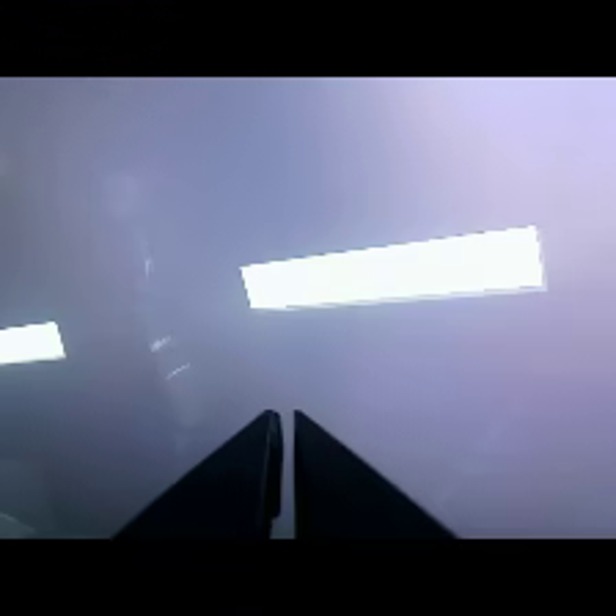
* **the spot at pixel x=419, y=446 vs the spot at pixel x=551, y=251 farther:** The spot at pixel x=419, y=446.
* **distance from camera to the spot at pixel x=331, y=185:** 31 cm.
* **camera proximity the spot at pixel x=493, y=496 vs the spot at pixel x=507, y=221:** The spot at pixel x=507, y=221.
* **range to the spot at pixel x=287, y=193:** 33 cm.
